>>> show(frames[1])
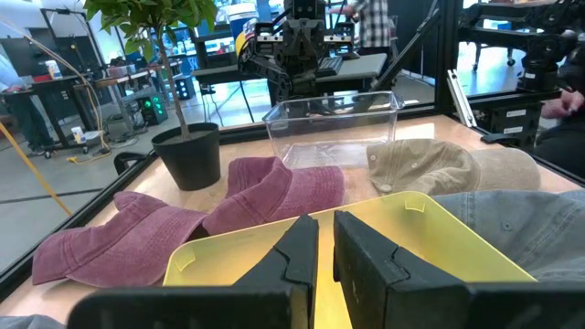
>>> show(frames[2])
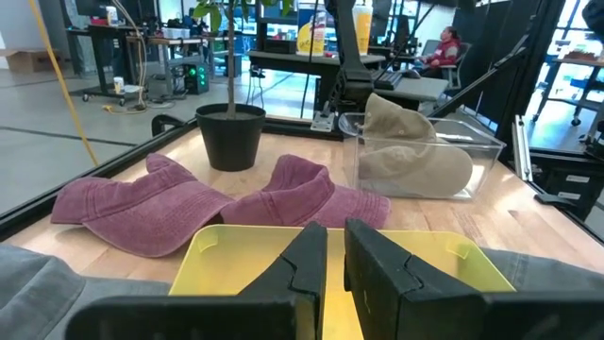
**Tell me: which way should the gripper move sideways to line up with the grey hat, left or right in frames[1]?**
right

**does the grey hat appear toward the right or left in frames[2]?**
left

